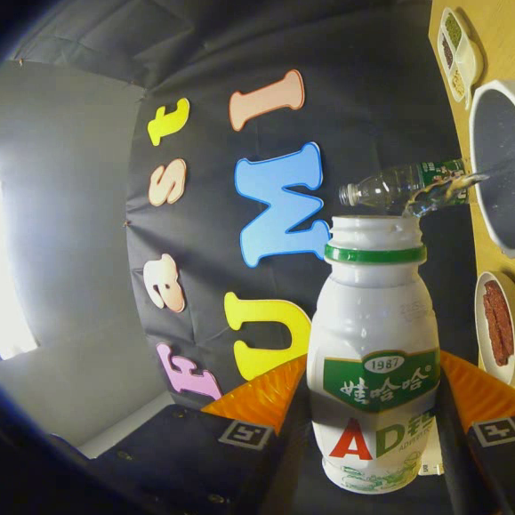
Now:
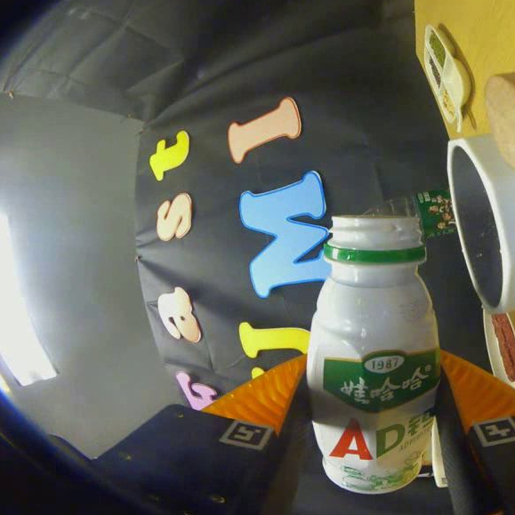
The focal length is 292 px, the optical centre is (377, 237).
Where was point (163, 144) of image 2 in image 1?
[162, 110]
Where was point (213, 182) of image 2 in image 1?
[210, 149]
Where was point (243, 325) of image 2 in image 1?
[228, 295]
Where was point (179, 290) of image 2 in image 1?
[166, 257]
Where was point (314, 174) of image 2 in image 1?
[313, 145]
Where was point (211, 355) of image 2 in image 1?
[193, 326]
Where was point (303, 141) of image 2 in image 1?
[305, 113]
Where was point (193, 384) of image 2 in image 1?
[173, 357]
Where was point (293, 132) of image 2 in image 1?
[295, 103]
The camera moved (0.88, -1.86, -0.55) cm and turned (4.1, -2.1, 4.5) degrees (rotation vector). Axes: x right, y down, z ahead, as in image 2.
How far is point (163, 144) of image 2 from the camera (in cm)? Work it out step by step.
Match in image 1: (162, 110)
Lens distortion: too large to triangulate
Depth by eye ≈ 99.7 cm
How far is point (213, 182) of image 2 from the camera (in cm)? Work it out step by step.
Match in image 1: (210, 149)
Lens distortion: too large to triangulate
Depth by eye ≈ 91.9 cm
